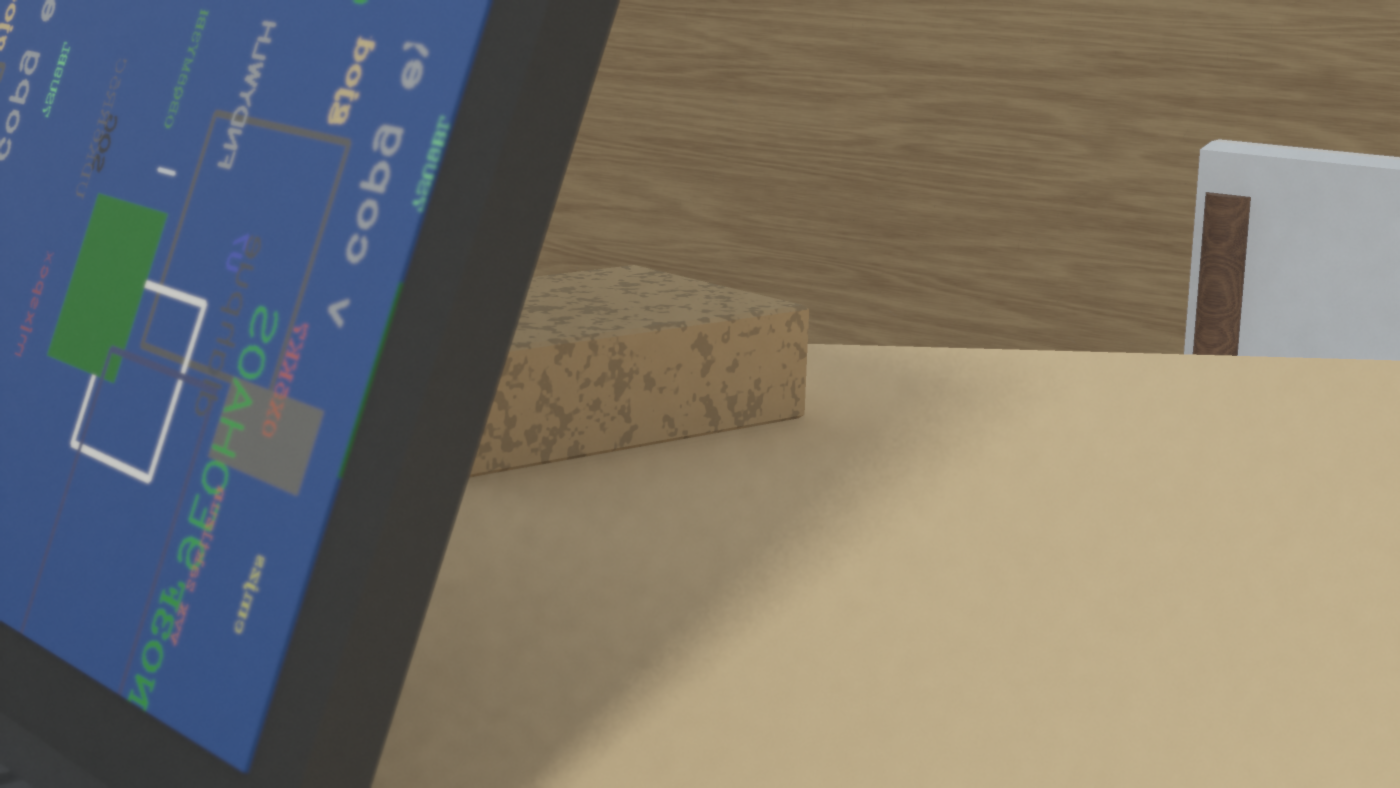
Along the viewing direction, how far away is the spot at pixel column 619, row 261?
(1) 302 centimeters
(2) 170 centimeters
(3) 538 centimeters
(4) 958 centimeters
(1)
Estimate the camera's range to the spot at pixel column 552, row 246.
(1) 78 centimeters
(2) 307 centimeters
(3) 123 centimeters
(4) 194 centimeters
(2)
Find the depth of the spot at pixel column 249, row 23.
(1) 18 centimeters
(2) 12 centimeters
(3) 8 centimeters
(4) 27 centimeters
(4)
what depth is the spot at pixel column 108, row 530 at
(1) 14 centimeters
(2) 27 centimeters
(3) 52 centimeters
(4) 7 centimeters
(2)
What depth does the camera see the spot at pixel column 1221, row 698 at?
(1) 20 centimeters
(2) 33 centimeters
(2)
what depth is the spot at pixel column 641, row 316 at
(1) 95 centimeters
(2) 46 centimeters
(2)
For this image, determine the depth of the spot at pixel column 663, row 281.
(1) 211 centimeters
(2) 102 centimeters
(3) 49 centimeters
(3)
